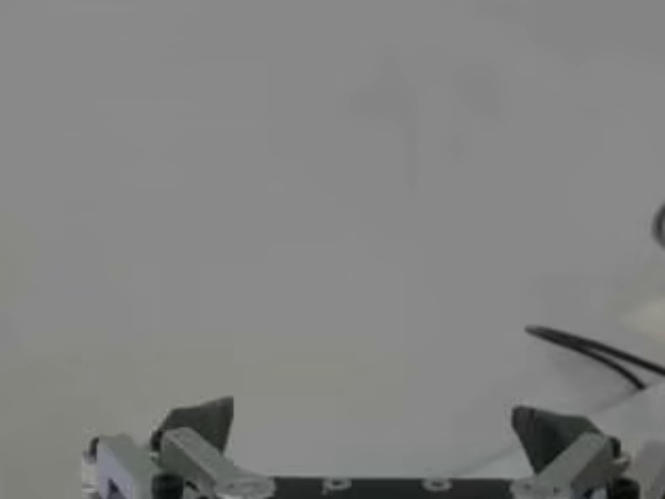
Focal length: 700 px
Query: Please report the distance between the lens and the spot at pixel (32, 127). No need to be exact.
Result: It's about 22 in away.
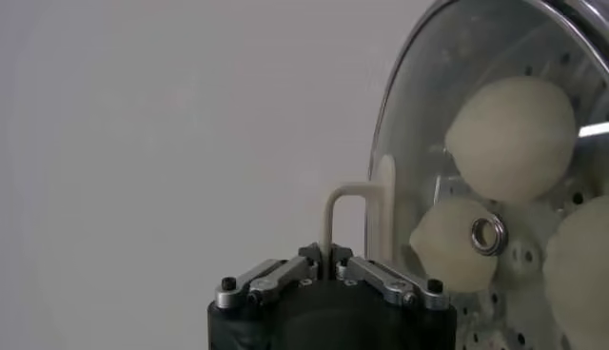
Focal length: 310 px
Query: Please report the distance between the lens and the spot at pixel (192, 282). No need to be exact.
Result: It's about 18 in away.
